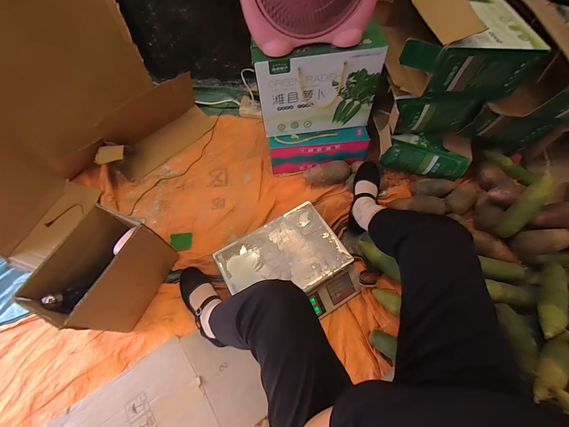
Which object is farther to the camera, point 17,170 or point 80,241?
point 17,170

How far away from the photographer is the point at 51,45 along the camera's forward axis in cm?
84.3

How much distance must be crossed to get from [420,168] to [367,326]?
1.862 ft

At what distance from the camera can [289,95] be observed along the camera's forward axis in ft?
2.650

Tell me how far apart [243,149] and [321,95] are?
1.369ft

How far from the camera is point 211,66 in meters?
1.154

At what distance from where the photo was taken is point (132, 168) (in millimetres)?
1081

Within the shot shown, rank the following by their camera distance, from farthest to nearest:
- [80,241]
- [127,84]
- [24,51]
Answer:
[127,84], [24,51], [80,241]

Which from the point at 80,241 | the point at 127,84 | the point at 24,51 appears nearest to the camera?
the point at 80,241

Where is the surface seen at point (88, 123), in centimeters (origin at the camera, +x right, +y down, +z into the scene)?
(-71.2, -32.7, 99.2)

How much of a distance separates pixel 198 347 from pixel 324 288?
388mm

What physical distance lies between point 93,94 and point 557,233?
1532 mm

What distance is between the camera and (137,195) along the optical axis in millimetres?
1020

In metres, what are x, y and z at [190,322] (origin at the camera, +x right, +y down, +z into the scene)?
(-0.272, 0.317, 0.792)

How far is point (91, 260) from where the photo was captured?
29.12 inches

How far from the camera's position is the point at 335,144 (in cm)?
92.8

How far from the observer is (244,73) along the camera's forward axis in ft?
3.660

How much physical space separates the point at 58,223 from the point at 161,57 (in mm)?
766

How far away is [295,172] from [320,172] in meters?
0.112

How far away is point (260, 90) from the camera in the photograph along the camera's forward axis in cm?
78.6

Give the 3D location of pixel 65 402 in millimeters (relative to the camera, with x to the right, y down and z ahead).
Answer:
(-577, 499, 720)

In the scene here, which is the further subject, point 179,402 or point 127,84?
point 127,84

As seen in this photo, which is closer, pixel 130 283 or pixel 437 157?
pixel 130 283
